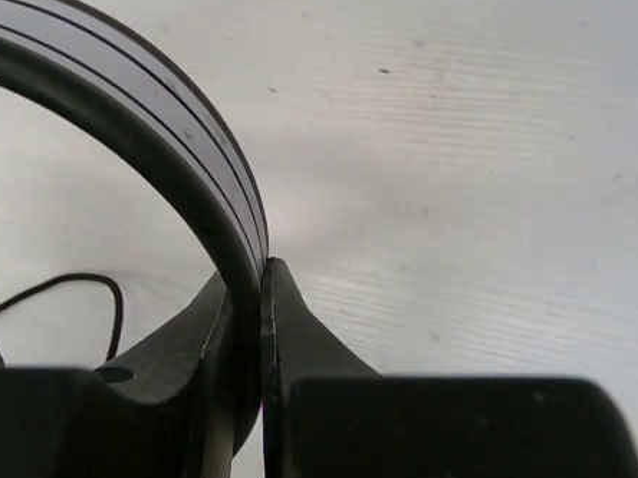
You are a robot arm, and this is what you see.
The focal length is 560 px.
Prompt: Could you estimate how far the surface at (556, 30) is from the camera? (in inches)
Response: 10.5 in

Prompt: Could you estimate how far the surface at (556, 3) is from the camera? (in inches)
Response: 10.4 in

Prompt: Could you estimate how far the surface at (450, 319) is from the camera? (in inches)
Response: 11.7 in

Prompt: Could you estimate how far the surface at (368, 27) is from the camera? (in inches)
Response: 11.2 in

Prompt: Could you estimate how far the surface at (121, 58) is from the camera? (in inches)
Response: 4.0 in

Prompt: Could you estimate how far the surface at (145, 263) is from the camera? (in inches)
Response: 13.0 in

